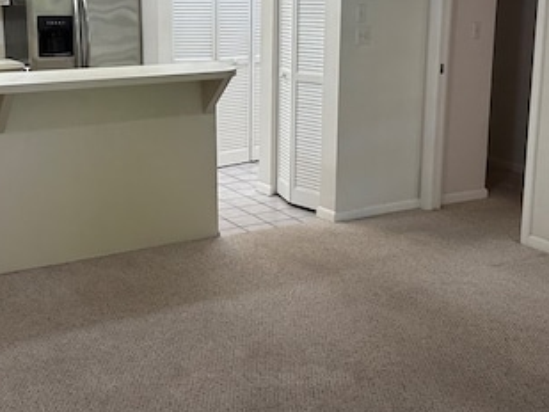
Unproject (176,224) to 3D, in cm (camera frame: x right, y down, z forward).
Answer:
(-56, 10, 434)

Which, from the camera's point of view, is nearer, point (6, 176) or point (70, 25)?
point (6, 176)

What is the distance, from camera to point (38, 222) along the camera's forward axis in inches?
153

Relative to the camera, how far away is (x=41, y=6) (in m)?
5.44

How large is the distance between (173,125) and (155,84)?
306 millimetres

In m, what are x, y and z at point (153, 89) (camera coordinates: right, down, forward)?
(-0.66, -0.63, 4.04)

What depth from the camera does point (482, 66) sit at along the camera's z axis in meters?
5.09

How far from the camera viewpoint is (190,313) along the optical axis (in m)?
3.44

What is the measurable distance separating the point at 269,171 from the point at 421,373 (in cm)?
264

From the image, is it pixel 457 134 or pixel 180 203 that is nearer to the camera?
pixel 180 203

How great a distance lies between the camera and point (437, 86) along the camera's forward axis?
4835mm

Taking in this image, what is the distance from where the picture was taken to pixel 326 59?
4590mm

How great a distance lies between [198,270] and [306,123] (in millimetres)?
1443

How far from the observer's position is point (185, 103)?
4.20 m

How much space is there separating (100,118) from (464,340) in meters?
2.09

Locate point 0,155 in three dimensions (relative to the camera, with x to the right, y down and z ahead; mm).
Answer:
(-1363, -251, 3703)

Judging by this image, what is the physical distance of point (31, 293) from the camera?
3.60m

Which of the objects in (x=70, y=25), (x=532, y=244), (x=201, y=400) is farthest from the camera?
(x=70, y=25)

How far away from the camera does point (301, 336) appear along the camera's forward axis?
325cm

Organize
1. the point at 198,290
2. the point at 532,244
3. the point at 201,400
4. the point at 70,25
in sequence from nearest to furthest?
the point at 201,400 → the point at 198,290 → the point at 532,244 → the point at 70,25

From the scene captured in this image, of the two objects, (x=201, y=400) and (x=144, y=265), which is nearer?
(x=201, y=400)

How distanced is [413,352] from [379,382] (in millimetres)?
298

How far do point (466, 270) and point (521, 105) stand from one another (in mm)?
2583
